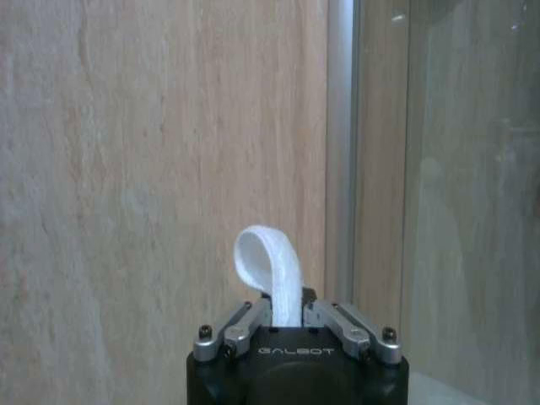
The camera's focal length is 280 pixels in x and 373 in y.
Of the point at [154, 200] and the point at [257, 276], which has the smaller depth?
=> the point at [257, 276]
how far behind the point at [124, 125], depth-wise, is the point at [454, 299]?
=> 18.8 centimeters
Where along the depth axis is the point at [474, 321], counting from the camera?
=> 39.0 centimeters
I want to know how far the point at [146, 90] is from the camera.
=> 22.6 centimeters
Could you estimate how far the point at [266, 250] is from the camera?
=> 18.0 centimeters
